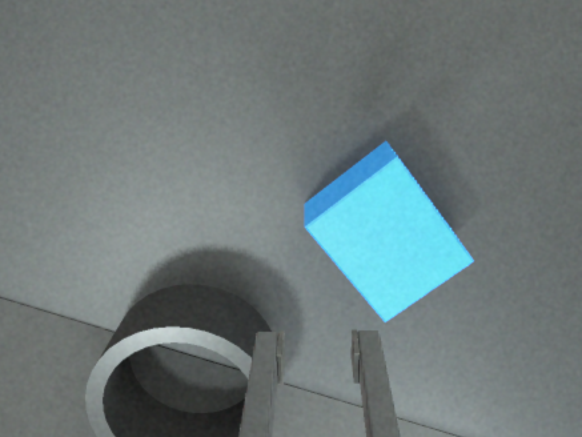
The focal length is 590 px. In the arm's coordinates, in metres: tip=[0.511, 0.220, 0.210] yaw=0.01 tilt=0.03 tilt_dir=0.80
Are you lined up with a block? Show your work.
Block: pixel (385, 233)
Spot straight below the gripper: (311, 218)
Error right in the image: about 0.033 m
Error up in the image: about 0.004 m
Image right, in the arm's axes = (cos(yaw), sin(yaw)) = (cos(0.01), sin(0.01)) = (1.000, 0.010)
Image up, in the arm's axes = (-sin(yaw), cos(yaw)) = (-0.010, 1.000)
Move = error right * image right + error up * image up = 0.033 * (1.000, 0.010) + 0.004 * (-0.010, 1.000) = (0.033, 0.004) m
Goal = tip + move = (0.511, 0.220) + (0.033, 0.004) = (0.544, 0.224) m
Distance to move = sqrt(0.033^2 + 0.004^2) = 0.033 m
Lined up (within 0.02 m)? 0.033 >= 0.02, so no
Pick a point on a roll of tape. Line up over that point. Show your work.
Roll of tape: pixel (140, 413)
Spot straight below the gripper: (311, 218)
Error right in the image: about -0.097 m
Error up in the image: about -0.105 m
Image right, in the arm's axes = (cos(yaw), sin(yaw)) = (cos(0.01), sin(0.01)) = (1.000, 0.010)
Image up, in the arm's axes = (-sin(yaw), cos(yaw)) = (-0.010, 1.000)
Move = error right * image right + error up * image up = -0.097 * (1.000, 0.010) + (-0.105) * (-0.010, 1.000) = (-0.096, -0.106) m
Goal = tip + move = (0.511, 0.220) + (-0.096, -0.106) = (0.415, 0.114) m
Distance to move = sqrt((-0.096)^2 + (-0.106)^2) = 0.143 m
Lined up before moving (within 0.02 m)? 0.143 >= 0.02, so no
